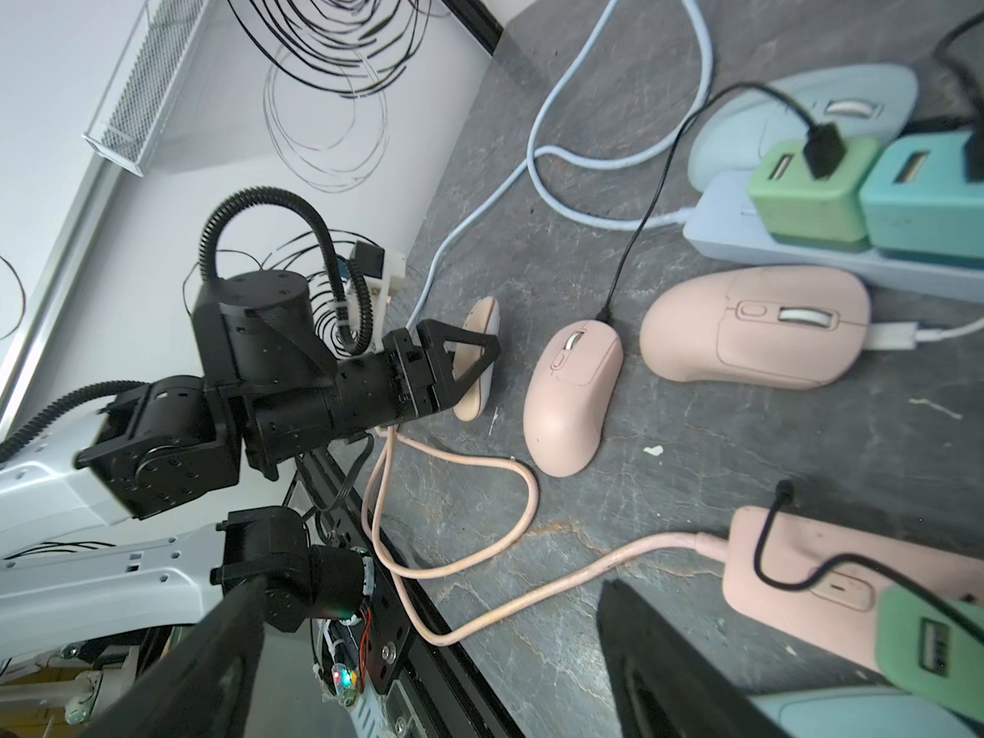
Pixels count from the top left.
If this image were split down the middle into two tiles, which tile would hold the green charger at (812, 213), right or left?
=> right
If the green charger were pushed sideways toward the image's nearest edge, would it go right or left?
=> right
In a top-bottom mirrored copy of this photo, which side shows the pink power strip, left or right?
=> right
Would the pink power strip get closer to the centre if the camera's view shifted left?
=> no
Which direction, right or left, would a camera pan that heads away from the black plug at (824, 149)?
=> left
